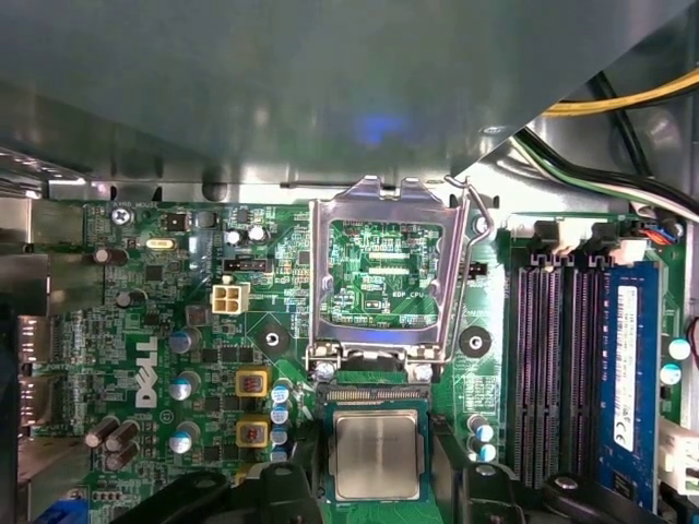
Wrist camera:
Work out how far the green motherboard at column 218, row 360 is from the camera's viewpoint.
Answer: roughly 159 mm
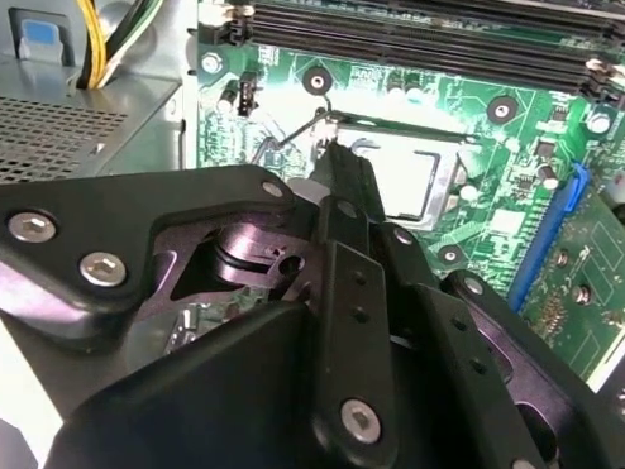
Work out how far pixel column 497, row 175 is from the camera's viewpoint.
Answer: roughly 217 mm
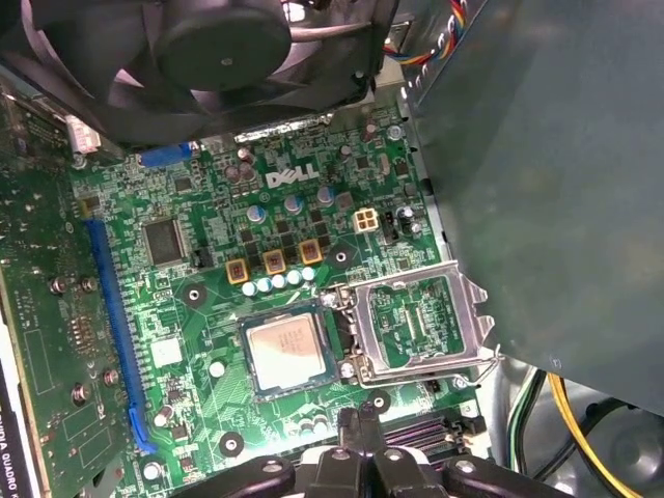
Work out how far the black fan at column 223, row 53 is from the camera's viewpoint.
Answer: roughly 109 mm
